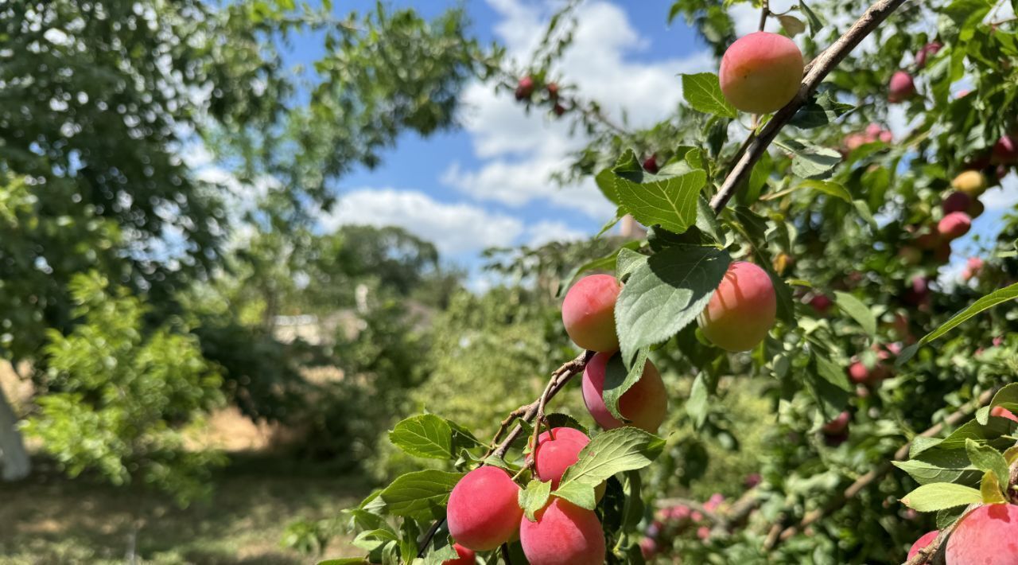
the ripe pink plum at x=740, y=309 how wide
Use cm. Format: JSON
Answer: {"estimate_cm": 4.0}
